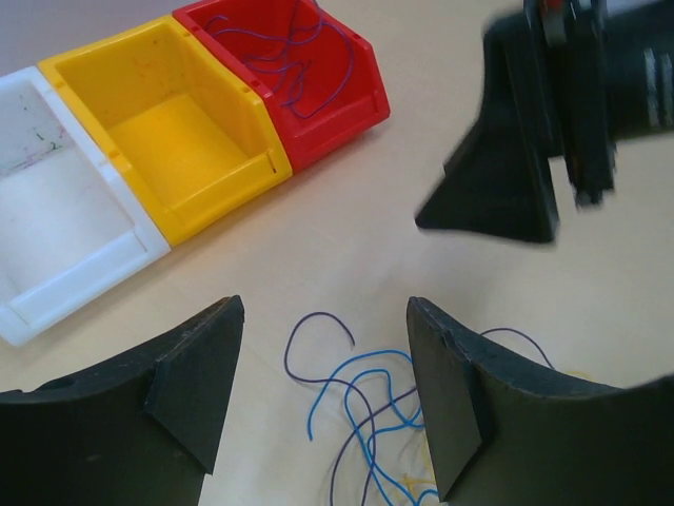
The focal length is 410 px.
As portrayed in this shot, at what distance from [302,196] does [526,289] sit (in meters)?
0.216

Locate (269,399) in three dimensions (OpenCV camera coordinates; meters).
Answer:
(-0.052, 0.102, 0.301)

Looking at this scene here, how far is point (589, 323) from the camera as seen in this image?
1.142 ft

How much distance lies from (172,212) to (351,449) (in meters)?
0.217

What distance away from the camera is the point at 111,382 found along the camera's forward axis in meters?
0.074

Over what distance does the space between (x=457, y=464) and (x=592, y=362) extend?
0.306 meters

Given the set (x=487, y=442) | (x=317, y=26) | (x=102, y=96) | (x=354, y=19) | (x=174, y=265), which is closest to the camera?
(x=487, y=442)

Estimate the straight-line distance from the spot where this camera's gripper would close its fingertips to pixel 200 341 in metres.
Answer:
0.053

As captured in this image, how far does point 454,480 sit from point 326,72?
1.344 feet

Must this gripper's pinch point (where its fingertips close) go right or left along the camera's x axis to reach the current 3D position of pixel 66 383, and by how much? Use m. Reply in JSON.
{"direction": "left", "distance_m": 0.044}

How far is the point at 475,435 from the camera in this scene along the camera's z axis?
0.076 meters

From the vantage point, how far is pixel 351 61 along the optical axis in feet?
1.259

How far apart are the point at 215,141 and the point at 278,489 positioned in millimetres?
308

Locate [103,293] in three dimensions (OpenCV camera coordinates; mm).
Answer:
(-188, 28, 326)

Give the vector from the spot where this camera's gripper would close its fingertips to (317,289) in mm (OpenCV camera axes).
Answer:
(-13, 9, 194)

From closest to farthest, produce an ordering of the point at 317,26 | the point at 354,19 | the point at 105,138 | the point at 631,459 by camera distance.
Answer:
the point at 631,459, the point at 105,138, the point at 317,26, the point at 354,19

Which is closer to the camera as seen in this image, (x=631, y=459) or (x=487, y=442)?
(x=631, y=459)

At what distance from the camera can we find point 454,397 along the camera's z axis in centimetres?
9.0

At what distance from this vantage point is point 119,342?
0.310 m

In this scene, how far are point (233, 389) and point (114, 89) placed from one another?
0.293 m

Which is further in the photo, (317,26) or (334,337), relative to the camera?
(317,26)

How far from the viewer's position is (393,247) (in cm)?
36.7

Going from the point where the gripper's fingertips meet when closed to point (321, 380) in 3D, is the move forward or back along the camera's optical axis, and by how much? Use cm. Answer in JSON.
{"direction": "forward", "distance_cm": 15.6}

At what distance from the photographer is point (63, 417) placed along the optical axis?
0.054 m

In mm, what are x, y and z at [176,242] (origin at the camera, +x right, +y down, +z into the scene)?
(-127, -12, 320)

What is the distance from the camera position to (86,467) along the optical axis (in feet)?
0.199
